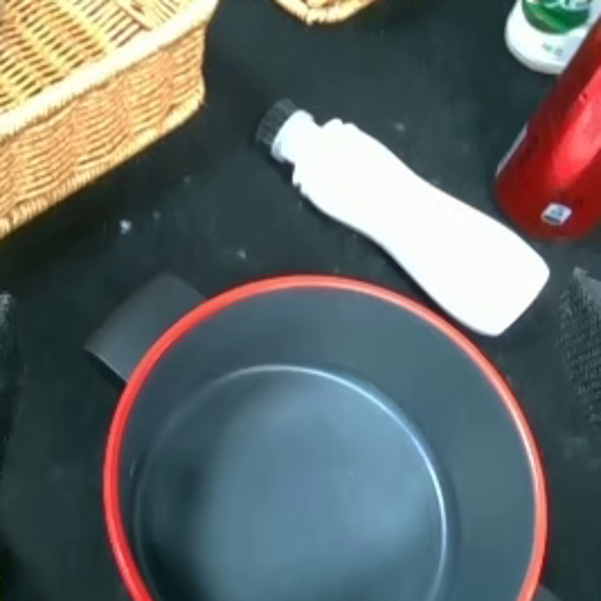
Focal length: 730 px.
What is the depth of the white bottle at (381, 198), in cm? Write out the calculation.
Real span ~ 15.1 cm
Endpoints: (268, 113), (527, 307)
Apparent span = sqrt((527 - 268)**2 + (307 - 113)**2) = 324 px
Distance = focal length * real span / apparent span = 730 * 15.1 / 324 = 34.0 cm
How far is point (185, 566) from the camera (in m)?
0.284
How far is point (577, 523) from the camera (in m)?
0.309
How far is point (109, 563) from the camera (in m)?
0.281
